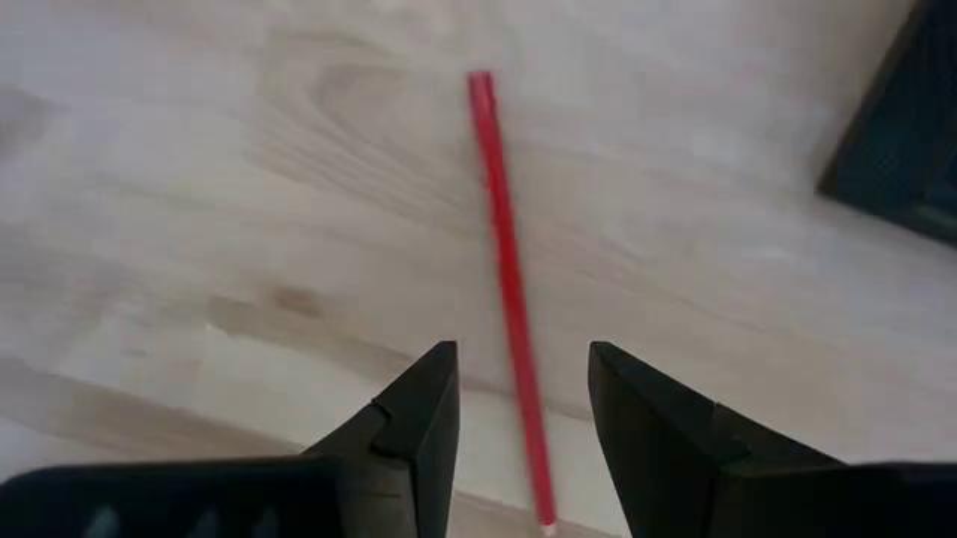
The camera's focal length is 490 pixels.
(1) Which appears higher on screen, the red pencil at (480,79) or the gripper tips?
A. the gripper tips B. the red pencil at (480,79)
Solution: B
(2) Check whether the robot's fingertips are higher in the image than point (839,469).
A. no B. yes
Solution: B
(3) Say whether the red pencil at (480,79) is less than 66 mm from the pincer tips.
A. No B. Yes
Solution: A
